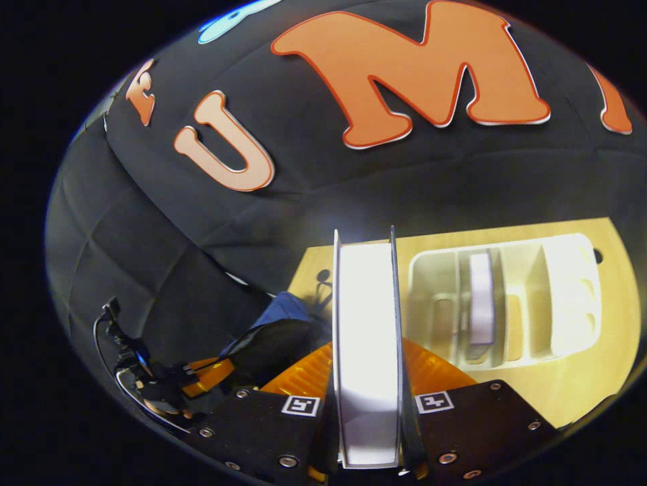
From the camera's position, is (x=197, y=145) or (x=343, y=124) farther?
(x=197, y=145)

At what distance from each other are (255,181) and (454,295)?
1.894ft

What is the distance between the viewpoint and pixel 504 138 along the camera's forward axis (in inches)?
8.77

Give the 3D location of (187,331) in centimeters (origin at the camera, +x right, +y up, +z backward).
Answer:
(-73.6, -50.1, -86.7)

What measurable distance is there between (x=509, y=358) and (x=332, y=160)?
0.614 meters

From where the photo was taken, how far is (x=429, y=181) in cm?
38.8

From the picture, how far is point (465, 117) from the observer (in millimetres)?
227

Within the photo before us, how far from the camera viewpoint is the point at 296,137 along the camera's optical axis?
1.231 feet

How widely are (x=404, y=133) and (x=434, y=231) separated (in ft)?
1.190

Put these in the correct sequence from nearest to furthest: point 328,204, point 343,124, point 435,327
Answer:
point 343,124, point 435,327, point 328,204

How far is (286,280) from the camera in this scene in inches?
35.05

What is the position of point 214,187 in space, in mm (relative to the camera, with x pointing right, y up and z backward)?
(-323, 179, -553)

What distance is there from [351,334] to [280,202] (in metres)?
0.509

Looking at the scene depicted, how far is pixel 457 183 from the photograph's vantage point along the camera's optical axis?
36.4 centimetres

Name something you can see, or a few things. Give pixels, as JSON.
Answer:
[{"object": "bookshelf", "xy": [569, 297]}, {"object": "schoolbag", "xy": [278, 314]}]

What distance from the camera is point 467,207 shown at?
41.9cm

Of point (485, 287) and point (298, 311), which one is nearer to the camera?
point (485, 287)

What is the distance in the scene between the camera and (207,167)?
1.565 ft
